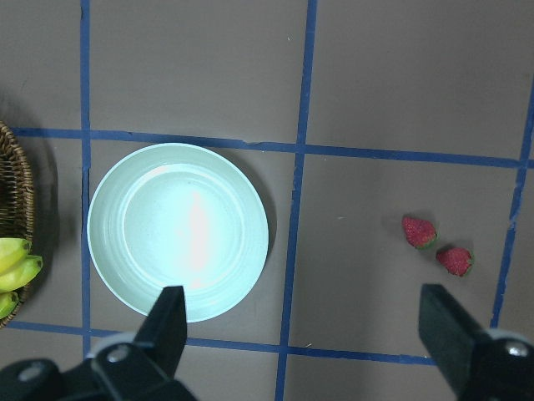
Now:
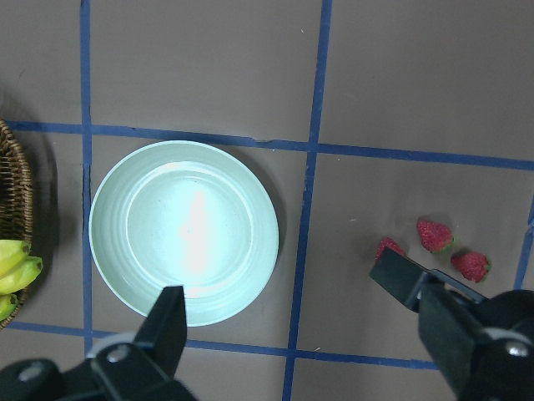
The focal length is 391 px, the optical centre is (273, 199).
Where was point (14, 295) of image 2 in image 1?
[15, 293]
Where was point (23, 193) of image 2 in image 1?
[25, 195]
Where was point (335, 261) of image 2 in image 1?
[324, 259]
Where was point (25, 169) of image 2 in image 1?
[27, 171]
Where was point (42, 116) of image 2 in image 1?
[43, 122]
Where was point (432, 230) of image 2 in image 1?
[416, 226]
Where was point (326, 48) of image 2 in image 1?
[311, 55]
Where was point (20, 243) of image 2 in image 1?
[21, 241]
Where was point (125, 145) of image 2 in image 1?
[122, 149]
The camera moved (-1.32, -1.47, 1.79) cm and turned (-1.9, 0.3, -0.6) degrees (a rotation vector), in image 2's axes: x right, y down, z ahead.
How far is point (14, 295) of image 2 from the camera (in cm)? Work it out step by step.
Match in image 1: (15, 293)
Lens distortion: small
Without the rotation = (15, 293) rotated by (1.9, -0.3, 0.6) degrees = (13, 277)
Disparity in y = 277 - 295 = -18 px
Pixels from centre = 277 - 199 = 78 px
Depth = (focal length · move down - pixels from centre · move ahead) / disparity = (391 · (-1.47) - 78 · 1.79) / (-18) = (-574.77 - 139.62) / (-18) = -714.39 / (-18) = 39.7 cm
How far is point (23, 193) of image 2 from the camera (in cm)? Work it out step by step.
Match in image 1: (25, 195)
Lens distortion: small
Without the rotation = (25, 195) rotated by (1.9, -0.3, 0.6) degrees = (22, 179)
Disparity in y = 179 - 193 = -14 px
Pixels from centre = 179 - 199 = -20 px
Depth = (focal length · move down - pixels from centre · move ahead) / disparity = (391 · (-1.47) - (-20) · 1.79) / (-14) = (-574.77 - (-35.8)) / (-14) = -538.97 / (-14) = 38.5 cm
